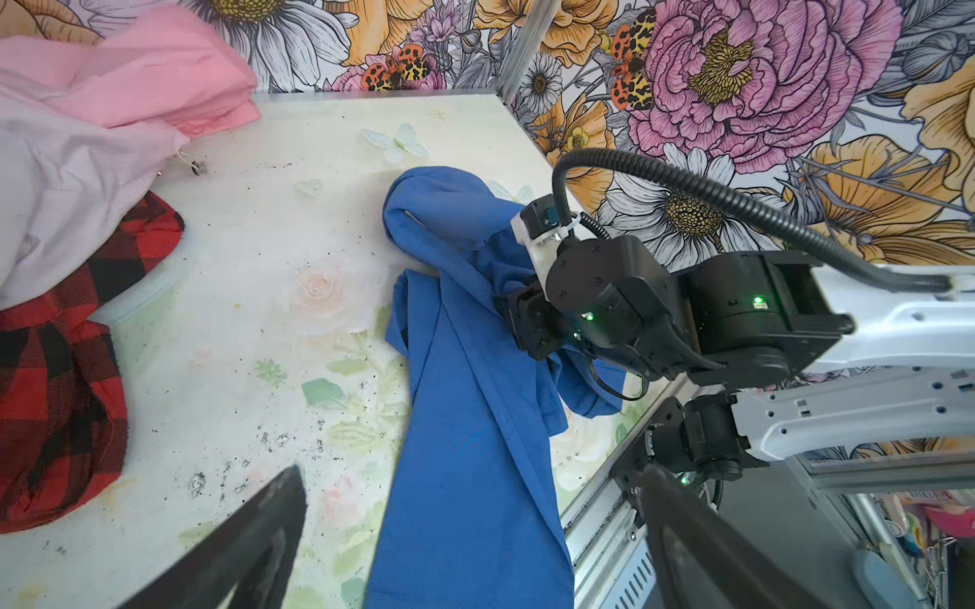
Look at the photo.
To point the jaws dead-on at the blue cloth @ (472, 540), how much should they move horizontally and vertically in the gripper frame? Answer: left: 0.2 centimeters, down: 30.6 centimeters
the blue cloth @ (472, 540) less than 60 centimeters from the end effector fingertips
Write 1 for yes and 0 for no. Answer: 1
